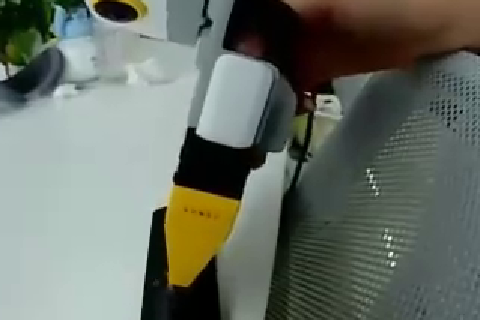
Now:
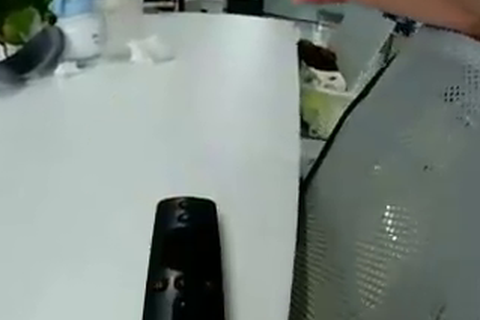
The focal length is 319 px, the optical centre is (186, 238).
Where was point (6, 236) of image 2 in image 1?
[3, 245]
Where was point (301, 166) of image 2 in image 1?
[290, 181]
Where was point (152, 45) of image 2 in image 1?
[148, 69]
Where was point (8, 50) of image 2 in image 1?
[10, 70]
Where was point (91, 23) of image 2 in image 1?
[90, 46]
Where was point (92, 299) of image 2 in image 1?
[82, 303]
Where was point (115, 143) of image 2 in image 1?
[110, 160]
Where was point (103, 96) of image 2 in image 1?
[100, 117]
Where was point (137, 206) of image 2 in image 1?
[129, 218]
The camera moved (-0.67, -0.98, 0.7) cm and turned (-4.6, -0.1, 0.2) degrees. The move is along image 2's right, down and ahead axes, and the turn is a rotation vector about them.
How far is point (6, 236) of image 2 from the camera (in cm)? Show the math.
In image 1: (3, 245)
Lens distortion: too large to triangulate
Depth by eye ~ 19.5 cm
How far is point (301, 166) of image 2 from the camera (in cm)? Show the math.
In image 1: (290, 181)
Lens distortion: too large to triangulate
Depth by eye ~ 25.5 cm
